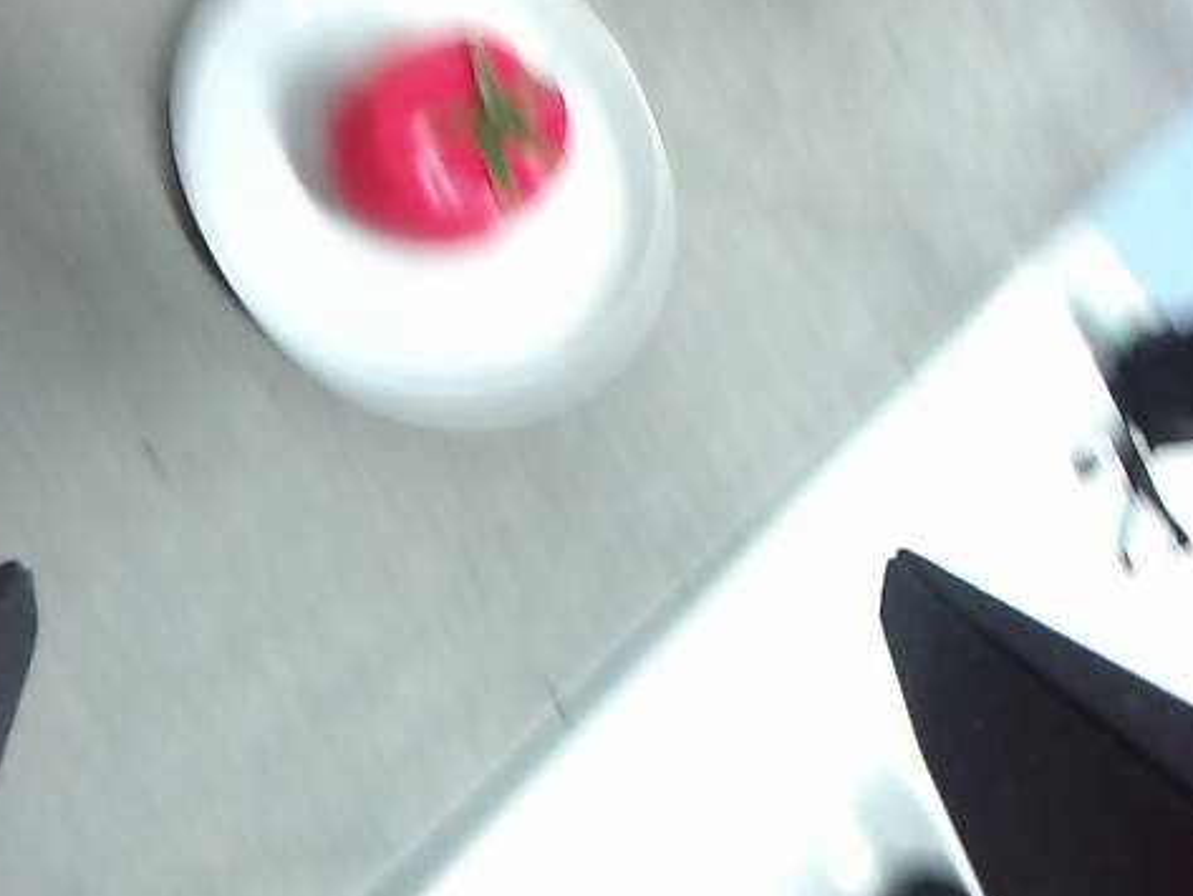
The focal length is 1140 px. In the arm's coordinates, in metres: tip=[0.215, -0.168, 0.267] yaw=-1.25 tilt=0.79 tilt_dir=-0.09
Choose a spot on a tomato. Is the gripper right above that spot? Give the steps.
Tomato: pixel (447, 132)
Going straight down, the gripper lands at: (156, 685)
Offset right in the picture ≈ 0.068 m
Offset up in the picture ≈ 0.164 m
Picture right, in the arm's axes = (cos(yaw), sin(yaw)) = (cos(-1.25), sin(-1.25)) = (0.315, -0.949)
Picture up, in the arm's axes = (-sin(yaw), cos(yaw)) = (0.949, 0.315)
Move = offset right × picture right + offset up × picture up = 0.068 × (0.315, -0.949) + 0.164 × (0.949, 0.315) = (0.177, -0.013) m
Goal = tip + move = (0.215, -0.168) + (0.177, -0.013) = (0.392, -0.181) m
Length of the move = √(0.177² + (-0.013)²) = 0.177 m
Lined up (within 0.02 m)? 0.177 ≥ 0.02, so no
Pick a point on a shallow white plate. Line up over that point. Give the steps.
Shallow white plate: pixel (490, 334)
Going straight down, the gripper lands at: (156, 685)
Offset right in the picture ≈ 0.106 m
Offset up in the picture ≈ 0.121 m
Picture right, in the arm's axes = (cos(yaw), sin(yaw)) = (cos(-1.25), sin(-1.25)) = (0.315, -0.949)
Picture up, in the arm's axes = (-sin(yaw), cos(yaw)) = (0.949, 0.315)
Move = offset right × picture right + offset up × picture up = 0.106 × (0.315, -0.949) + 0.121 × (0.949, 0.315) = (0.148, -0.062) m
Goal = tip + move = (0.215, -0.168) + (0.148, -0.062) = (0.363, -0.230) m
Length of the move = √(0.148² + (-0.062)²) = 0.160 m
Already lined up (within 0.02 m)? 0.160 ≥ 0.02, so no
